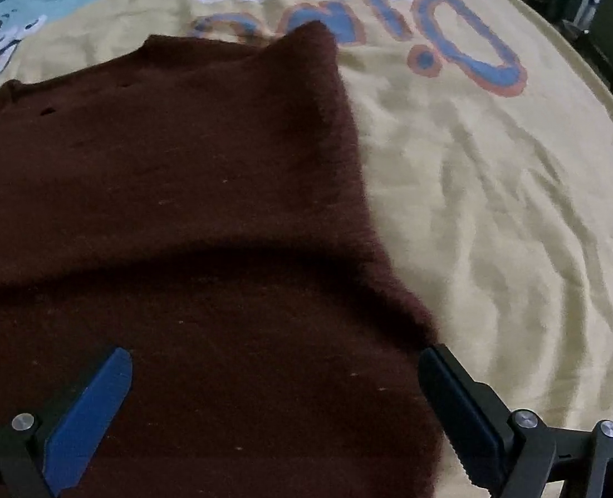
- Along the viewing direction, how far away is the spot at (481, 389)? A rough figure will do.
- 8 cm
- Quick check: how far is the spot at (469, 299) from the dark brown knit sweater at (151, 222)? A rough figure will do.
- 19 cm
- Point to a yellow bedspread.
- (507, 211)
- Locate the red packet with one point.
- no red packet in view
